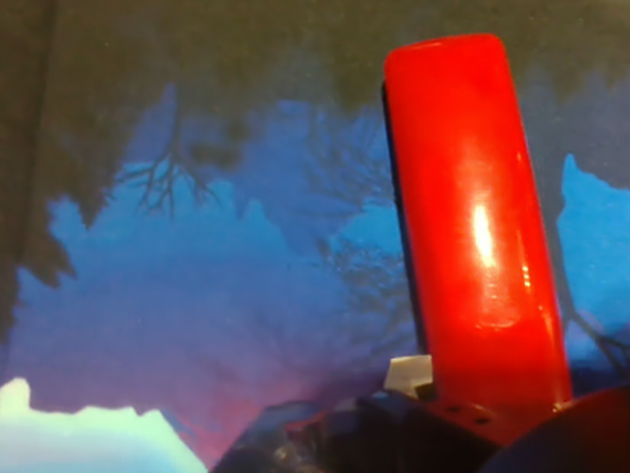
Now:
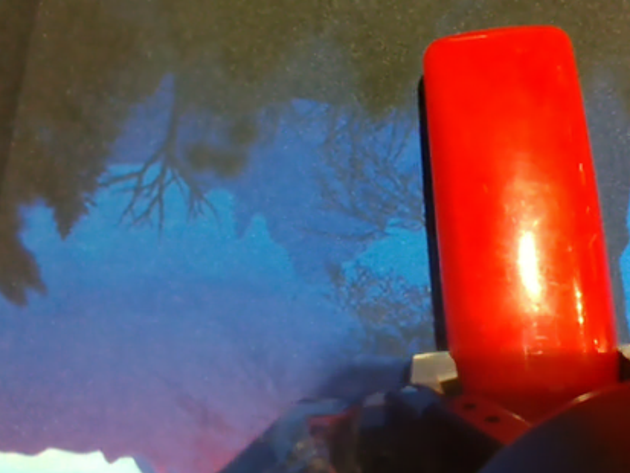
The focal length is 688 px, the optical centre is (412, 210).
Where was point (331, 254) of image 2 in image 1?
[318, 229]
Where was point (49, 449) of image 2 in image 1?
[87, 408]
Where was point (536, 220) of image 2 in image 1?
[481, 189]
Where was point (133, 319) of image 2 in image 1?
[152, 293]
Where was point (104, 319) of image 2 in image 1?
[128, 295]
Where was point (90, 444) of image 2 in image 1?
[123, 403]
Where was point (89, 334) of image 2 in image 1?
[115, 308]
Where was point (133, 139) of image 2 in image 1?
[143, 141]
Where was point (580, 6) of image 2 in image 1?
[516, 13]
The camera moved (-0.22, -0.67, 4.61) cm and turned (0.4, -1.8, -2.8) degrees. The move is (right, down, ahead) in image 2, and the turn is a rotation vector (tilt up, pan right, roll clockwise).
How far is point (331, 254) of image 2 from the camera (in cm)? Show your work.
In image 1: (318, 229)
Lens distortion: small
Without the rotation = (318, 229) rotated by (-0.4, 1.8, 2.8) degrees = (339, 230)
Disparity in y = 230 - 254 = -24 px
Pixels from centre = 230 - 210 = 20 px
Depth = (focal length * move down - pixels from centre * move ahead) / disparity = (688 * (-0.67) - 20 * 4.61) / (-24) = (-460.96 - 92.2) / (-24) = -553.16 / (-24) = 23.0 cm
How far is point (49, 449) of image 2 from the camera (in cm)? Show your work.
In image 1: (87, 408)
Lens distortion: small
Without the rotation = (87, 408) rotated by (-0.4, 1.8, 2.8) degrees = (103, 395)
Disparity in x = 103 - 49 = 54 px
Pixels from centre = 103 - 412 = -309 px
Depth = (focal length * move right - pixels from centre * move ahead) / disparity = (688 * (-0.22) - (-309) * 4.61) / 54 = (-151.36 - (-1424.49)) / 54 = 1273.13 / 54 = 23.6 cm
